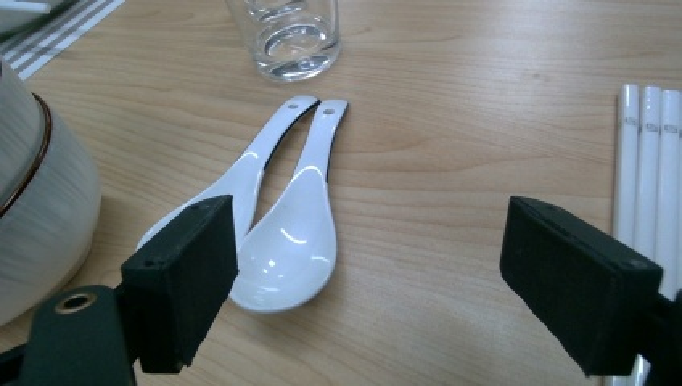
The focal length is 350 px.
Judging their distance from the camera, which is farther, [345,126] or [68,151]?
[345,126]

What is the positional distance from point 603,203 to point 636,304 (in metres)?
0.114

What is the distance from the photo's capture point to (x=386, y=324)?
139 mm

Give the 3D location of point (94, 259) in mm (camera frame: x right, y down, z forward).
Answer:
(-124, 33, 176)

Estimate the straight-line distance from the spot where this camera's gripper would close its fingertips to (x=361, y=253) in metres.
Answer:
0.049

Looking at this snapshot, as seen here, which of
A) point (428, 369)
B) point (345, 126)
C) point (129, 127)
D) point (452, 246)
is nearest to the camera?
point (428, 369)

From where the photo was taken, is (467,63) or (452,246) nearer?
(452,246)

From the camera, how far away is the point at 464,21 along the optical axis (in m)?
0.248

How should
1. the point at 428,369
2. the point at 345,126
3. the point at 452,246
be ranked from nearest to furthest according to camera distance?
the point at 428,369
the point at 452,246
the point at 345,126

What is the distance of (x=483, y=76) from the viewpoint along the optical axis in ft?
0.698

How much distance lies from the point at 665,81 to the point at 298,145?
0.673ft

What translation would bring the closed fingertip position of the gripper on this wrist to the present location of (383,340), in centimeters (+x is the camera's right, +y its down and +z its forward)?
(0.8, 4.9, 2.4)

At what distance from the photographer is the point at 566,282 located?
0.072 metres

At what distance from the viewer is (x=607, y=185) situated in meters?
0.159

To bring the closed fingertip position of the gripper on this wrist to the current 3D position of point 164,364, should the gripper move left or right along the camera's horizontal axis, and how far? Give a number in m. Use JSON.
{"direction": "left", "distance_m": 0.043}

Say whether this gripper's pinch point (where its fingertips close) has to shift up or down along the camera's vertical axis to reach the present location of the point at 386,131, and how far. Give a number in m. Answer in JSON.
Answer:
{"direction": "up", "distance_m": 0.044}

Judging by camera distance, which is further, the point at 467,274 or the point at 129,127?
the point at 129,127

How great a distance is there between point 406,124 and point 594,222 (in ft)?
0.333

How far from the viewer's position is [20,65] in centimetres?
30.3

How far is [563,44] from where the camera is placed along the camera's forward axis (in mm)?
220

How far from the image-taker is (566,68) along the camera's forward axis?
20.7 centimetres

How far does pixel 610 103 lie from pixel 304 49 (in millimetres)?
176

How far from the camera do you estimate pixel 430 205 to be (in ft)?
0.547

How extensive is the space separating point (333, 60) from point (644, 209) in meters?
0.189

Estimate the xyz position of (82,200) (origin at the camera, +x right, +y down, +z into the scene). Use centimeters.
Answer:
(-10.8, 0.3, 14.6)

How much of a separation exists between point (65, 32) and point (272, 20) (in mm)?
261

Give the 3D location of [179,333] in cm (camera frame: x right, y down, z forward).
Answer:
(-3.1, 2.7, 6.7)
